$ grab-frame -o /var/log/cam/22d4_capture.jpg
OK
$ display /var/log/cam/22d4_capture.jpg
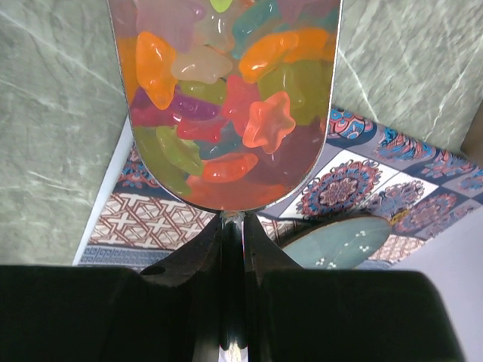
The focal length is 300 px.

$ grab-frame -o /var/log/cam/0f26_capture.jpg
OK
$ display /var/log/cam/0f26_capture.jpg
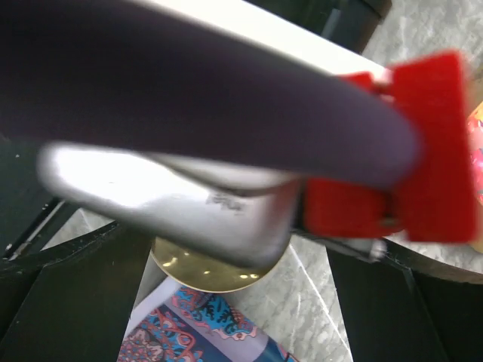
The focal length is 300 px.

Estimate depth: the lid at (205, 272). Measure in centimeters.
15.5 cm
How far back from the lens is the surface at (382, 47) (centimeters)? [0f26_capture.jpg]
23.9 cm
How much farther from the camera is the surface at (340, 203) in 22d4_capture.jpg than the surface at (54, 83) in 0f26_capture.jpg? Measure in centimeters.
35.6 cm
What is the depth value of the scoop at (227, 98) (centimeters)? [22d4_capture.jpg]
10.2 cm
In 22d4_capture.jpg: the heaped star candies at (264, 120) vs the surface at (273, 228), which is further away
The surface at (273, 228)
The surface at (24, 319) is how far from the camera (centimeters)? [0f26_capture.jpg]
6.6 cm
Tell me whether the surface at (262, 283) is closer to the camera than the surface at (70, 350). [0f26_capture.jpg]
No
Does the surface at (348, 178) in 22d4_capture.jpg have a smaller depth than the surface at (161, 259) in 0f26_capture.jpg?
No
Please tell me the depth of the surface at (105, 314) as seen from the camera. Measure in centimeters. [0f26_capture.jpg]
10.2 cm
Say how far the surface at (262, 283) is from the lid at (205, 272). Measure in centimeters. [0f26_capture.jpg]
8.5 cm
